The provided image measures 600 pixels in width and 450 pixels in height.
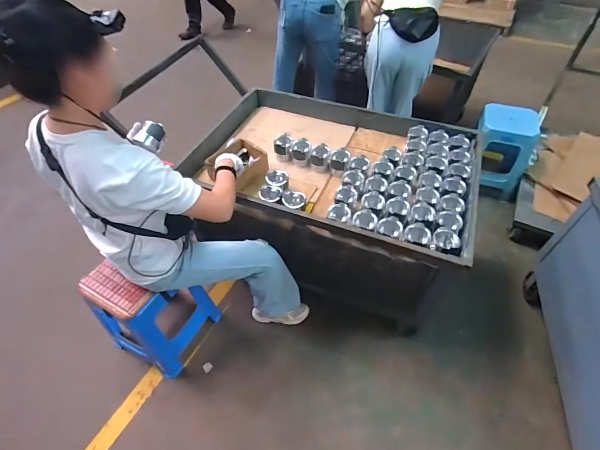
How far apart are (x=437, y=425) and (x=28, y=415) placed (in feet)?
5.795

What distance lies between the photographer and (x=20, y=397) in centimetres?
153.7

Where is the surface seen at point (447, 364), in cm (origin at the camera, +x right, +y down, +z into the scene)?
(60.8, 57.6, 139.2)

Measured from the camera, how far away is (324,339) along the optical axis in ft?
4.892

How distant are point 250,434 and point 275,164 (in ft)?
3.494

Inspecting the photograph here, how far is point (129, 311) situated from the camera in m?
1.136

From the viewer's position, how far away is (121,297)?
1186 millimetres

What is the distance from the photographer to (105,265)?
1.261 meters

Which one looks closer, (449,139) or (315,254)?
(315,254)

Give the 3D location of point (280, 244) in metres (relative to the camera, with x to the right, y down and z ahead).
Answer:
(-0.072, 0.074, 1.272)

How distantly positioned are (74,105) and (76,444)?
1592 millimetres

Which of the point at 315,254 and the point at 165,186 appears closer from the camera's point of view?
the point at 165,186

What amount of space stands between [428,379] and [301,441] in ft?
1.823

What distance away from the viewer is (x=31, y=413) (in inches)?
60.53

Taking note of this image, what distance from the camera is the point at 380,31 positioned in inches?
60.91

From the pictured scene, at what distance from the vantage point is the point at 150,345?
4.410 feet

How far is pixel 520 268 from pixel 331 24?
153.2cm

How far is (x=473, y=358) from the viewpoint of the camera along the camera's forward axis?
1.397 meters

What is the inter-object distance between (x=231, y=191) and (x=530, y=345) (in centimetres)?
134.9

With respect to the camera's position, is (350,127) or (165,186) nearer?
(165,186)

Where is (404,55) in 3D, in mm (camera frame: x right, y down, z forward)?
(486, -790, 1574)

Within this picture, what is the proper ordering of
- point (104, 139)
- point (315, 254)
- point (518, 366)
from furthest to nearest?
point (518, 366) → point (315, 254) → point (104, 139)

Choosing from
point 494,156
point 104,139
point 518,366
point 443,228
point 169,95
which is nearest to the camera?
point 104,139
